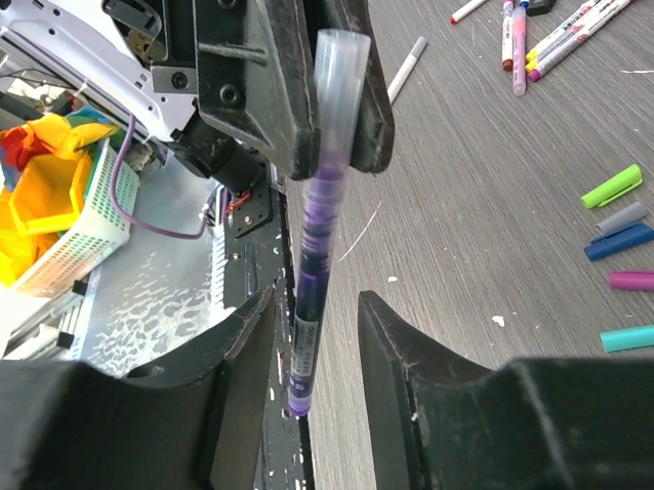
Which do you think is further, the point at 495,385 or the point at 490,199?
the point at 490,199

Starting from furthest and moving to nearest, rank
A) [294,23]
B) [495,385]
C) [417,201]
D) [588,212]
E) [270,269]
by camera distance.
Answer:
[270,269] → [417,201] → [588,212] → [294,23] → [495,385]

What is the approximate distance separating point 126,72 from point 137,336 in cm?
37.8

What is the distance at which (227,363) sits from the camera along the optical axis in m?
0.080

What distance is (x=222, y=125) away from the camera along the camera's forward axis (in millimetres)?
131

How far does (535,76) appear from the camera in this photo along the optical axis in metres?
0.389

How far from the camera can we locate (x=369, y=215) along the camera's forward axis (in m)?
0.444

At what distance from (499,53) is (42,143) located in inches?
32.54

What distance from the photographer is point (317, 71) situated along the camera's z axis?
0.297ft

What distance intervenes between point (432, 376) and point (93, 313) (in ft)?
2.647

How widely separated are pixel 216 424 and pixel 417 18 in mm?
617

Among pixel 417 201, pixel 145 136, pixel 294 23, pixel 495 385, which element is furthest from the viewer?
pixel 145 136

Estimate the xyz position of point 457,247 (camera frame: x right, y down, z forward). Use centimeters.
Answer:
(11.7, 0.2, 36.2)

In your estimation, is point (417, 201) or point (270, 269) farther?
point (270, 269)

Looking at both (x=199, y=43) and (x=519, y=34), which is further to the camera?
(x=519, y=34)

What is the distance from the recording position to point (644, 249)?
27.8cm

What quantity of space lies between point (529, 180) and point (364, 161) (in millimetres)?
308

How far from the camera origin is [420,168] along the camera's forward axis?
43.1 centimetres

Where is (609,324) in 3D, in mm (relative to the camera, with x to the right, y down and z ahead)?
(190, 53, 269)

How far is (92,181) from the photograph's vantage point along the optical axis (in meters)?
0.738

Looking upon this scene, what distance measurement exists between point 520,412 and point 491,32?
0.527 meters

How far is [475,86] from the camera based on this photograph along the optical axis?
0.439 meters

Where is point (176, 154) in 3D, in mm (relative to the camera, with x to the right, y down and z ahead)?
(-191, -115, 509)
